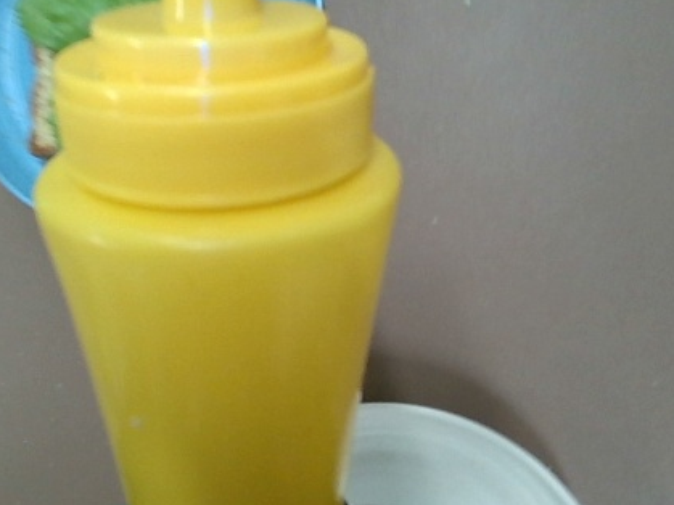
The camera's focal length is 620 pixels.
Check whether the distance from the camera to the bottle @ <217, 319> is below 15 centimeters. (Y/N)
Y
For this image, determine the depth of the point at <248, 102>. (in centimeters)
6.5
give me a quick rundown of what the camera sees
A yellow squeeze bottle fills much of the left side, standing in front of a brownish-grey surface. Part of a blue plate with something leafy green and a bread-like piece shows at the top left, and the rim of a pale round item is at the bottom.
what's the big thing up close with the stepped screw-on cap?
It's a plastic squeeze bottle, like the kind used for condiments.
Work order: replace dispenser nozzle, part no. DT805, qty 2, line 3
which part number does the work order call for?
DT805
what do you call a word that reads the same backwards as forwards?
A palindrome
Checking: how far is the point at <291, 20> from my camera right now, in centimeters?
7.2
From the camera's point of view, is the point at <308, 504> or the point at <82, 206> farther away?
point at <308, 504>
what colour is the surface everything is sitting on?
Brownish grey
